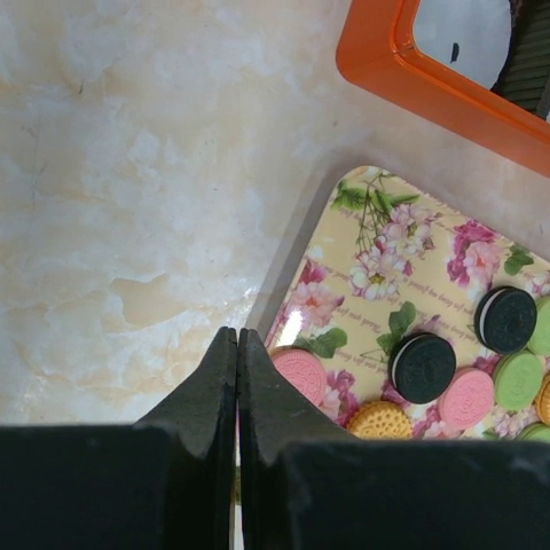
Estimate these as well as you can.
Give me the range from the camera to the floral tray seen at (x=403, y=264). 31.1 cm from the camera.
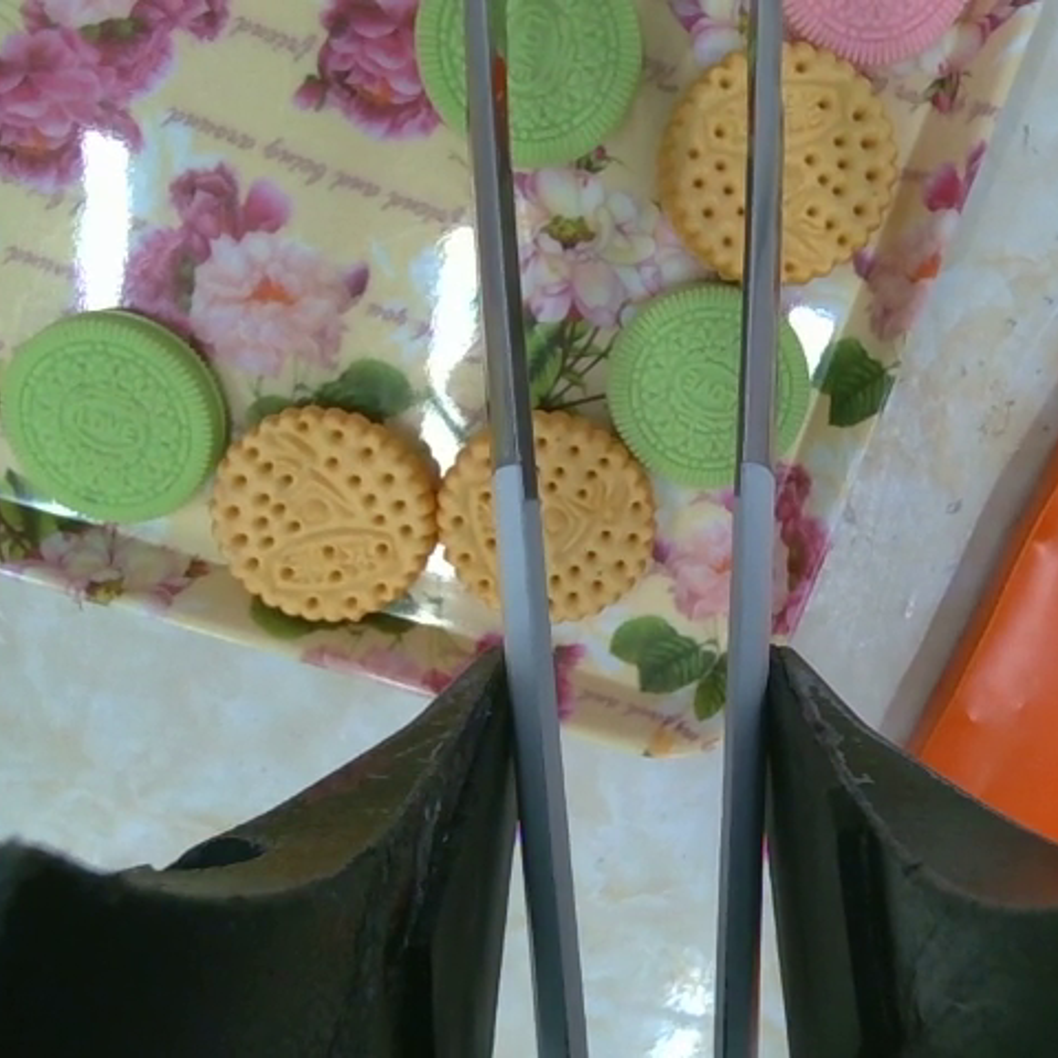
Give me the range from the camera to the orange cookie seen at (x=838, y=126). 19.2 cm from the camera.
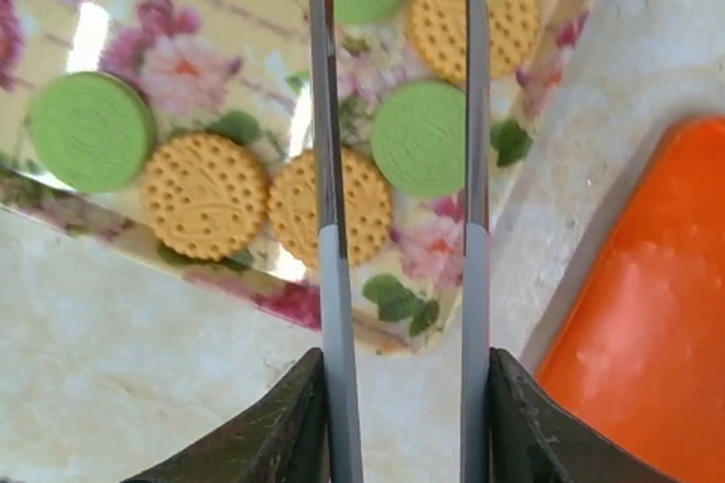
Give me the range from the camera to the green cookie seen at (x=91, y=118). 24.2 cm from the camera.
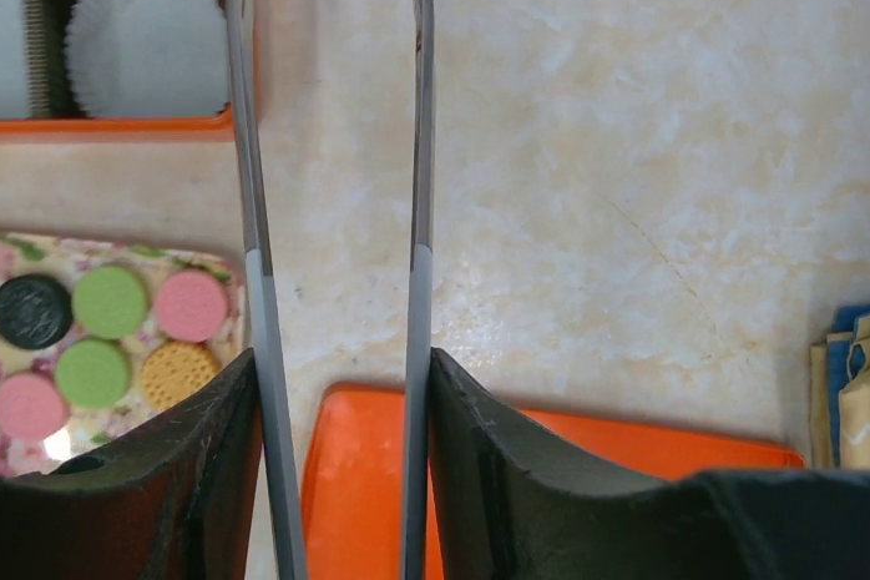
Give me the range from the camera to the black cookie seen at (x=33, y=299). 32.1 cm from the camera.
